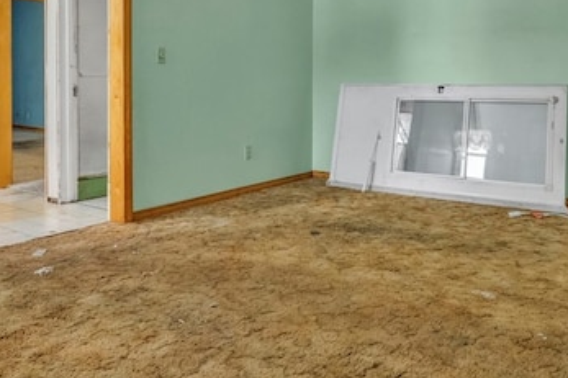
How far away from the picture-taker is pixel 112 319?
2.17 m

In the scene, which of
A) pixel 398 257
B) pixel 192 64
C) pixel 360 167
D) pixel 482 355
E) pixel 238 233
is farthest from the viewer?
pixel 360 167

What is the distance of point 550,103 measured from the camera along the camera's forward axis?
12.2 ft

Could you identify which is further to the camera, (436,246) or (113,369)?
(436,246)

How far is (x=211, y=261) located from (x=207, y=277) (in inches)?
9.7

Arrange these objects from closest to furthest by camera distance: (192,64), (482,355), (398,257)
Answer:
(482,355)
(398,257)
(192,64)

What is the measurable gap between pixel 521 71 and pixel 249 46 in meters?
2.25

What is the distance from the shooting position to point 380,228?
3385mm

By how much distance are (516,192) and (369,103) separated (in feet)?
5.07

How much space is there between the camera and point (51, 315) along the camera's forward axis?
7.37 feet

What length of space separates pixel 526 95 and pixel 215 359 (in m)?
3.17

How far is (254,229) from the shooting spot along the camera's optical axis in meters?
3.42

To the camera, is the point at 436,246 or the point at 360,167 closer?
the point at 436,246

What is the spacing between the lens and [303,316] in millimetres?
2106

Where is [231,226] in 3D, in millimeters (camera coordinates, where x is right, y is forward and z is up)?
(-324, 3515, -231)

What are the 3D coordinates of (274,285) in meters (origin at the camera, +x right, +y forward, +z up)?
(-0.03, 2.45, -0.43)

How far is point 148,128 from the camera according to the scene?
3734mm

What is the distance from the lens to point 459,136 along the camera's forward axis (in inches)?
164

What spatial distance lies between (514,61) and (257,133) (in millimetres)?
2244

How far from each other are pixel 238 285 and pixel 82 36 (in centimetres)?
290

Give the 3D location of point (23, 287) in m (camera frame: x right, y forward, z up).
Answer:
(-1.14, 2.57, -0.42)

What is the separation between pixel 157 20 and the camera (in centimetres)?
367

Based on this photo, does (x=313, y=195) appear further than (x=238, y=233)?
Yes
